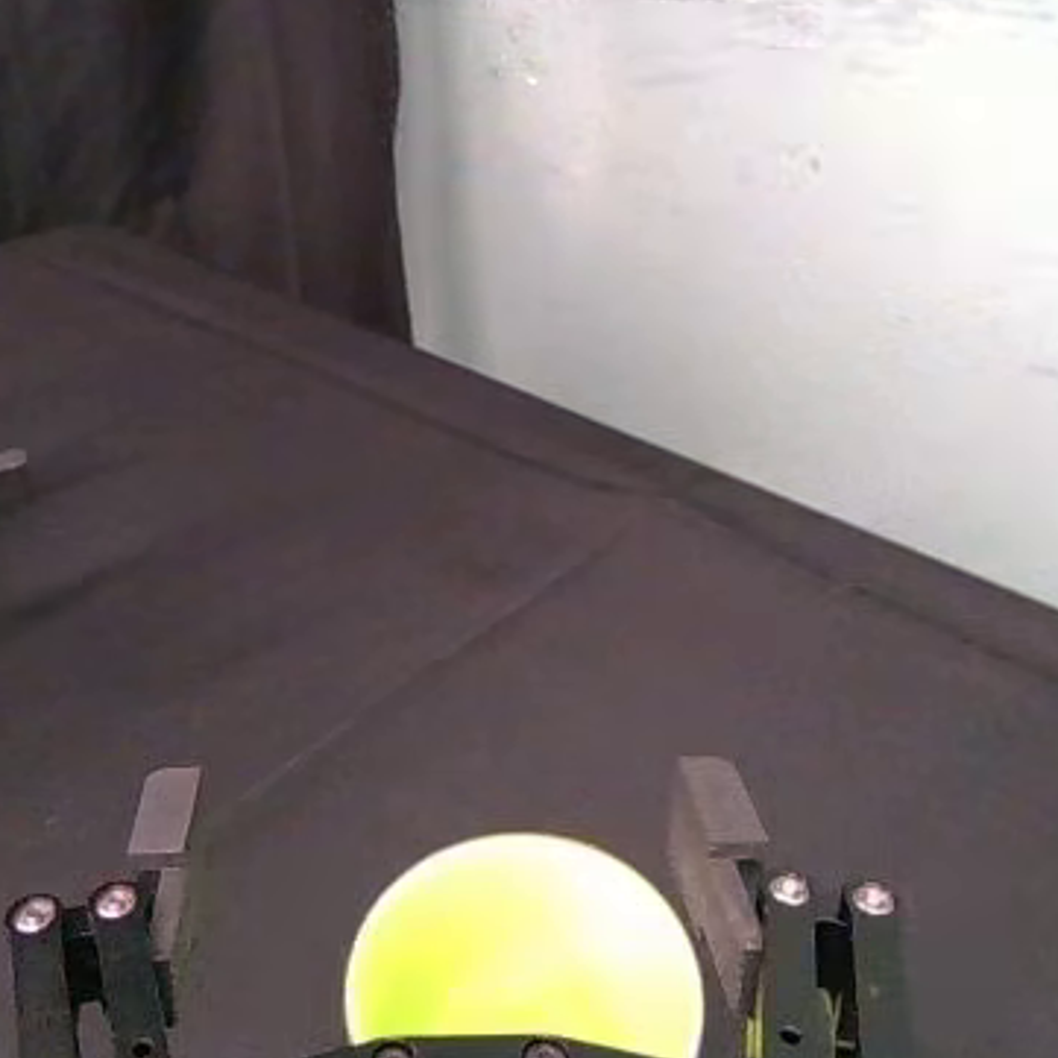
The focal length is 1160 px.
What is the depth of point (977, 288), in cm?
65.1
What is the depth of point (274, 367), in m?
0.65
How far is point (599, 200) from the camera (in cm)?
85.6
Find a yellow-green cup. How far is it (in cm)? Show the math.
Location: (508, 936)
Edge pixels: (358, 932), (691, 953)
Apparent span = sqrt((691 - 358)^2 + (953 - 932)^2) = 334 px
True span: about 6.1 cm
Depth = focal length * true span / apparent span = 1160 * 6.1 / 334 = 21.2 cm
